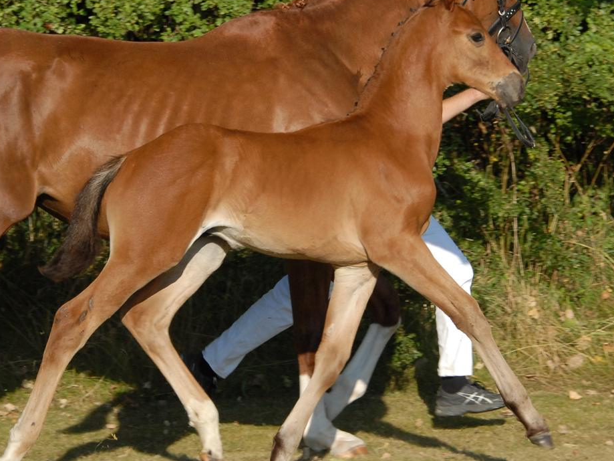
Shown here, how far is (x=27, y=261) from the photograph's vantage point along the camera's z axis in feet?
44.3

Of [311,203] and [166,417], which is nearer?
[311,203]

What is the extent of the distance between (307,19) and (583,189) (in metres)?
4.92

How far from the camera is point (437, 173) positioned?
1237cm

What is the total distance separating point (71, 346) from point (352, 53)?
8.39ft

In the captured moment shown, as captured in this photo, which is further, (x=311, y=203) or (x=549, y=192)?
(x=549, y=192)

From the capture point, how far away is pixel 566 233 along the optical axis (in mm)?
13665

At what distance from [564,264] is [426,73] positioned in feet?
15.1

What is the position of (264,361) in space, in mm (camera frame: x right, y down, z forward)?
(-262, 802, 12693)

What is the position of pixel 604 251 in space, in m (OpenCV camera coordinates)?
(1.94, 0.14, 13.54)

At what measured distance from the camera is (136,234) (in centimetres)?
807

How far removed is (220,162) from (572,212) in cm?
600

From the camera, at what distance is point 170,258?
8128 mm

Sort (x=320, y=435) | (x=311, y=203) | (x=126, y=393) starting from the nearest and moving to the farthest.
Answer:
(x=311, y=203), (x=320, y=435), (x=126, y=393)

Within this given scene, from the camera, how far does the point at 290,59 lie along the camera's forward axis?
9.77 metres

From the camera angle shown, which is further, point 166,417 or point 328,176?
point 166,417

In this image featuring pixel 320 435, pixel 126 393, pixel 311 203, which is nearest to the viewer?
pixel 311 203

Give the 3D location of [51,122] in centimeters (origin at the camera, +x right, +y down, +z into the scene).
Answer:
(-116, -49, 940)

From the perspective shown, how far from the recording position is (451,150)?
13369mm

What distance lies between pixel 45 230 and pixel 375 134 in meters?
5.39

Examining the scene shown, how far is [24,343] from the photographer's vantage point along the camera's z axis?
13.0 m

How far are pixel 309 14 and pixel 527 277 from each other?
147 inches

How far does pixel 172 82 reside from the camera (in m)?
9.60
